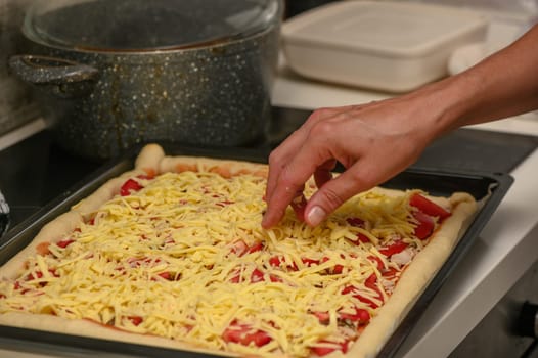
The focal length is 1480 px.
the speckled gray pot located at (157, 94) depth from viewpoint - 1.68 m
lens-to-pot handle distance - 1.62 m
depth at the diced tomato piece located at (245, 336) - 1.25 m
real distance the speckled gray pot located at (157, 94) to the pot handle located at (55, 74) - 0.12 m
estimated depth of pixel (10, 141) - 1.80 m
pixel (466, 220) depth estimate - 1.48 m
farther target (pixel (48, 263), pixel (1, 102)) - pixel (1, 102)
